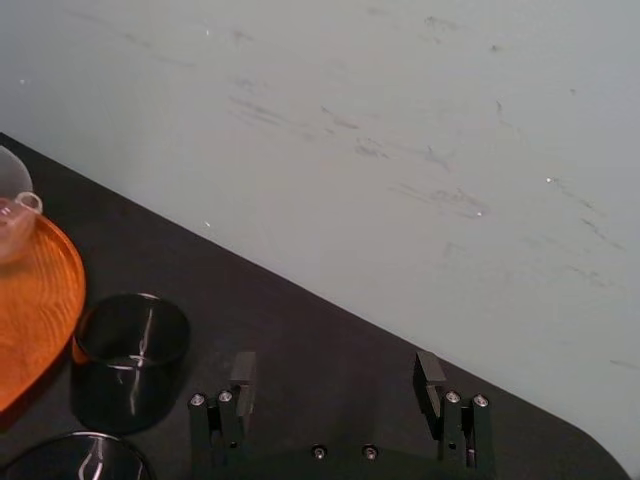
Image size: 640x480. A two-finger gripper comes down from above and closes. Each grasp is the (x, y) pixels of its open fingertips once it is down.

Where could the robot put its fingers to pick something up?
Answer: [[51, 359], [199, 365]]

